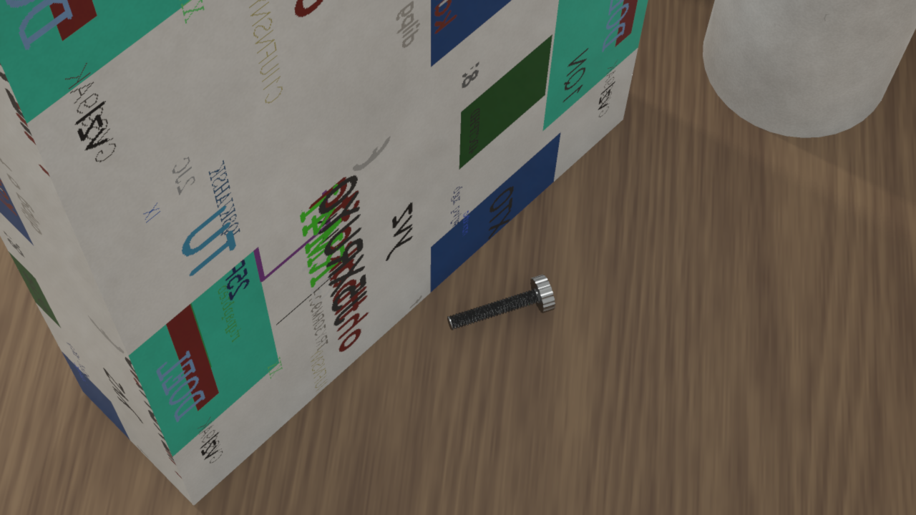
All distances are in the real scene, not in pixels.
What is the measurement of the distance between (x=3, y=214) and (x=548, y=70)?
0.165 meters

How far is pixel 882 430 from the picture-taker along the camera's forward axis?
477 millimetres

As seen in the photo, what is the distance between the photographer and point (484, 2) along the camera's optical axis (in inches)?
14.96

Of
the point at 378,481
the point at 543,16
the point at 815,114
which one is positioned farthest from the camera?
the point at 815,114

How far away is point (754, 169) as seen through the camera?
52.0cm

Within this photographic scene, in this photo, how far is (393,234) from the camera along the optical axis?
43.8cm

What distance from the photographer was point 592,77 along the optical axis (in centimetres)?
47.7

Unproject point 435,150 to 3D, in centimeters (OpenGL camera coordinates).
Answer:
(-0.6, 3.0, -41.9)

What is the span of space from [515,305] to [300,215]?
0.405 feet

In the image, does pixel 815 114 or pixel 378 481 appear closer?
pixel 378 481

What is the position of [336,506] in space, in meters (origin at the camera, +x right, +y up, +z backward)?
(-0.037, -0.076, -0.462)

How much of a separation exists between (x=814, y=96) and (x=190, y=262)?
243mm

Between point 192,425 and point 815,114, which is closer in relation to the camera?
point 192,425

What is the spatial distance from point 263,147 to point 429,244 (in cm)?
12.9

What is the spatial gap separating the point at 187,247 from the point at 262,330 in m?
0.069

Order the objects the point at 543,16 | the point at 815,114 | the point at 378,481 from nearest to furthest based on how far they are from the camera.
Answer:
1. the point at 543,16
2. the point at 378,481
3. the point at 815,114

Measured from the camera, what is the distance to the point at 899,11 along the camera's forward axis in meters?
0.467

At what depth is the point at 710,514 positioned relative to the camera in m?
0.463

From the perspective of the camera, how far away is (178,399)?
1.311 ft

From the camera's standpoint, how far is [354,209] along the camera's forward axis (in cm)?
40.4

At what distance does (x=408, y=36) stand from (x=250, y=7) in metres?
0.068

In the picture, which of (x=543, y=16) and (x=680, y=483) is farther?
(x=680, y=483)

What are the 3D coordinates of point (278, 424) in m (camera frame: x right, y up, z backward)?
(-0.056, -0.052, -0.470)
